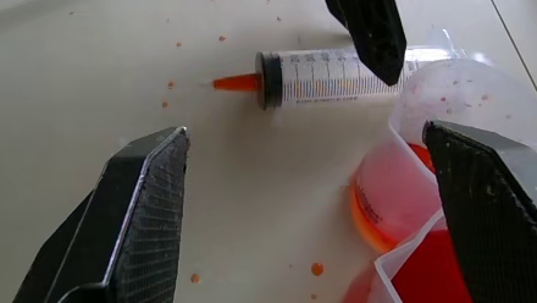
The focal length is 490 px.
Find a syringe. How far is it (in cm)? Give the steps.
Pixel: (288, 77)
Edges: (332, 49), (335, 102)
Span in the image = √((335 − 332)² + (102 − 49)²) = 53 px
True span ≈ 3.2 cm
Depth = focal length × true span ÷ span in the image = 490 × 3.2 ÷ 53 = 29.6 cm
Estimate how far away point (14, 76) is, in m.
0.292
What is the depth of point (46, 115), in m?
0.283
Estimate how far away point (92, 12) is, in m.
0.317
